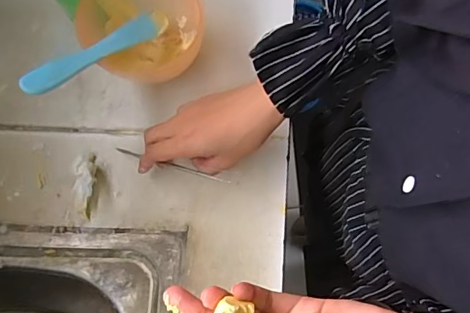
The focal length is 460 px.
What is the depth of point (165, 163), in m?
0.47
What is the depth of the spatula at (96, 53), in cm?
44.4
